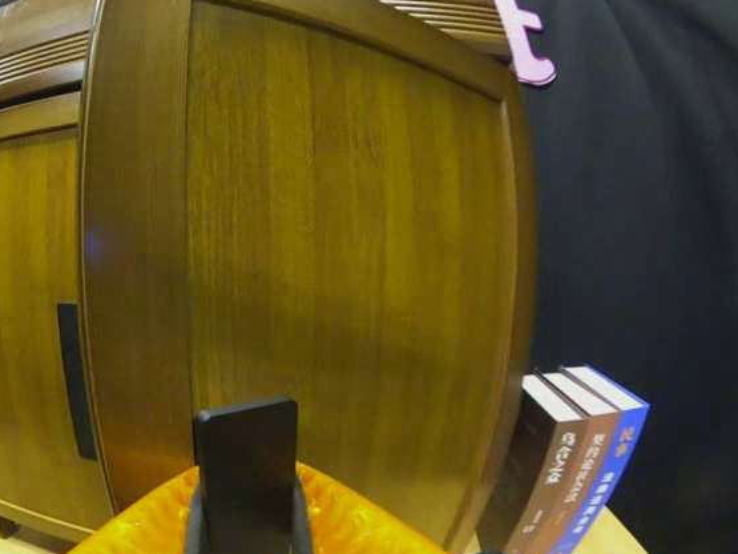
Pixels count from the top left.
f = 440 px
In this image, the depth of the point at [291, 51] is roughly 6 in.
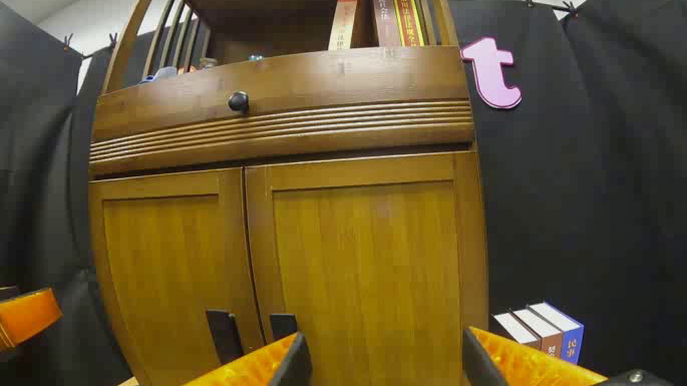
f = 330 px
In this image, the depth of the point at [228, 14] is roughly 30 in.
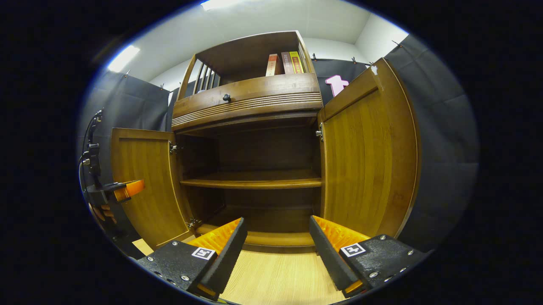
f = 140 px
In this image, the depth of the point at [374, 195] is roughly 5 in.
